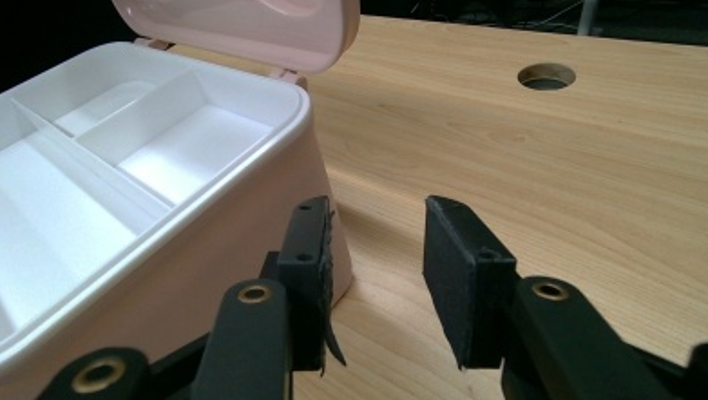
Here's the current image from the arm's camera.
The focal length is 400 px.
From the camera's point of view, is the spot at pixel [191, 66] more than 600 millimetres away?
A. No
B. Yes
A
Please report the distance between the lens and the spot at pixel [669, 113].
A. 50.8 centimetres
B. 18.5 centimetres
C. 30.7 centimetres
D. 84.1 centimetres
C
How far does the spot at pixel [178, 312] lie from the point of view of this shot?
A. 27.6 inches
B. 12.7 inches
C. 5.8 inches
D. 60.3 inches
C
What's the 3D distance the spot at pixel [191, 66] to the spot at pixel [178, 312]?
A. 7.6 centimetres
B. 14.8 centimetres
B
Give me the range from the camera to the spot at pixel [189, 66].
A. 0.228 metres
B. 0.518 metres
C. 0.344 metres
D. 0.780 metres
A
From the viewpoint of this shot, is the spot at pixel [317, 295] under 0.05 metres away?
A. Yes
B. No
B
